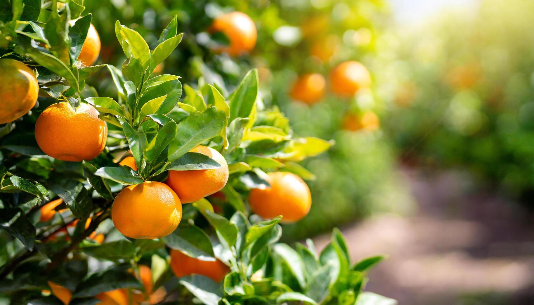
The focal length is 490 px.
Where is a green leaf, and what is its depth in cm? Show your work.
Location: (106, 282)
Endpoints: (74, 291), (134, 276)
Span in the image = sqrt((134 - 74)^2 + (291 - 276)^2) = 62 px
Physical span: about 7.2 cm
Depth = focal length * physical span / span in the image = 490 * 7.2 / 62 = 56.9 cm
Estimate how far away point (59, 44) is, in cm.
42.9
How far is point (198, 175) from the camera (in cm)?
46.5
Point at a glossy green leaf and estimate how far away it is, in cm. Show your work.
Location: (196, 131)
Endpoints: (168, 153), (222, 111)
Span in the image = sqrt((222 - 168)^2 + (153 - 111)^2) = 68 px
Physical span: about 6.4 cm
Depth = focal length * physical span / span in the image = 490 * 6.4 / 68 = 46.1 cm
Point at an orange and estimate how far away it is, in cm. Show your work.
Location: (71, 132)
Endpoints: (35, 126), (106, 138)
Span in the image = sqrt((106 - 35)^2 + (138 - 126)^2) = 72 px
Physical span: about 6.7 cm
Depth = focal length * physical span / span in the image = 490 * 6.7 / 72 = 45.6 cm
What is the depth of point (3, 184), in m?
0.441
